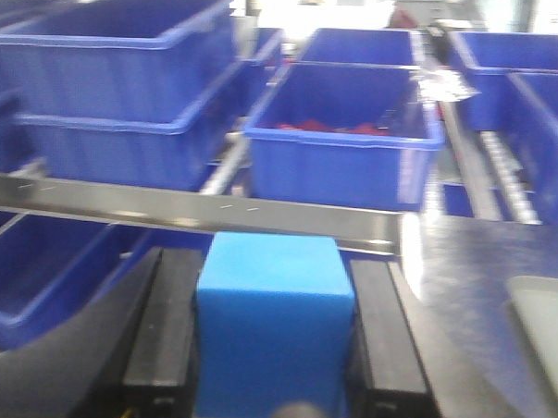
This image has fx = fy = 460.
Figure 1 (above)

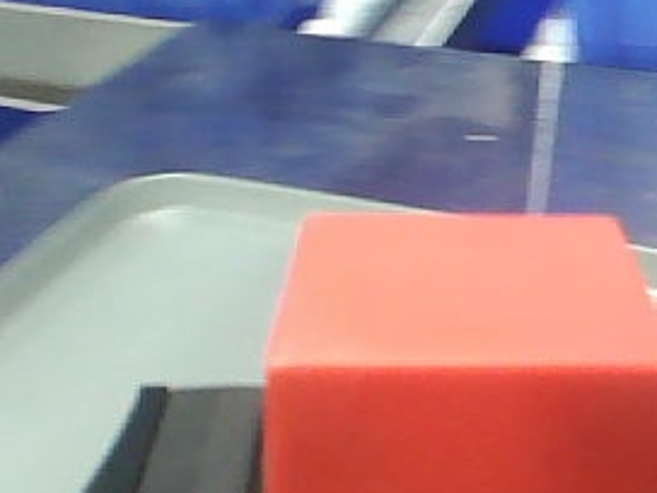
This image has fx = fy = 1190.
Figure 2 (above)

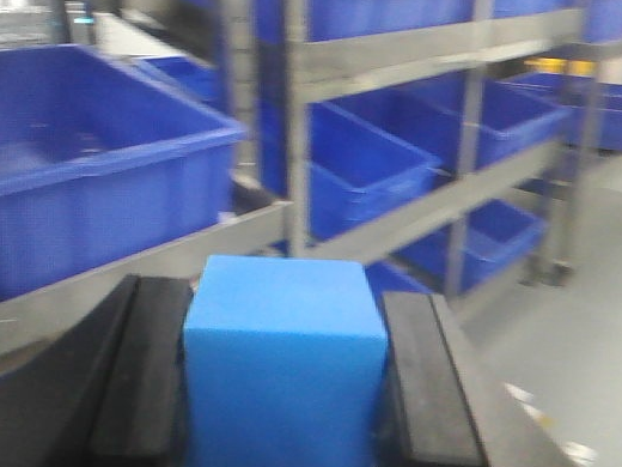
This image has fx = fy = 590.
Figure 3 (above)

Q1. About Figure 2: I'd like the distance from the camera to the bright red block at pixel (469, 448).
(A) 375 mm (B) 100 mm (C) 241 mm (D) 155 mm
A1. B

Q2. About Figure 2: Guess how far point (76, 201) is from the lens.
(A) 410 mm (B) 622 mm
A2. B

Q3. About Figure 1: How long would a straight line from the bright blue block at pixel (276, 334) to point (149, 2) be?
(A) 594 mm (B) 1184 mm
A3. B

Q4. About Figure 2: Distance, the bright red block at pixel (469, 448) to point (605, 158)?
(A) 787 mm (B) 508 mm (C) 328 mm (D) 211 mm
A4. B

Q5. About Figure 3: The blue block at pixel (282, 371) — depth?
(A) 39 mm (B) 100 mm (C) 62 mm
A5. B

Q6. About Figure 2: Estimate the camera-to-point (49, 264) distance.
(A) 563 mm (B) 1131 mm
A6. A

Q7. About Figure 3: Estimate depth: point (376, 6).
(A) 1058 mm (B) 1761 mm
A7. A

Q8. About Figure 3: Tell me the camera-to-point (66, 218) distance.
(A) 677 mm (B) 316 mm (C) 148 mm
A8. A

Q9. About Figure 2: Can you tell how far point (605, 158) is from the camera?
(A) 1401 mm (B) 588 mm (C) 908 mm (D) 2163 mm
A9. B

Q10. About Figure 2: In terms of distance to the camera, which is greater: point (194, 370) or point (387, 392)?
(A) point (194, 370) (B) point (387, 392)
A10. A

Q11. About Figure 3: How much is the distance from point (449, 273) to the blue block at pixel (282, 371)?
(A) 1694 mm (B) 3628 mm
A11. A

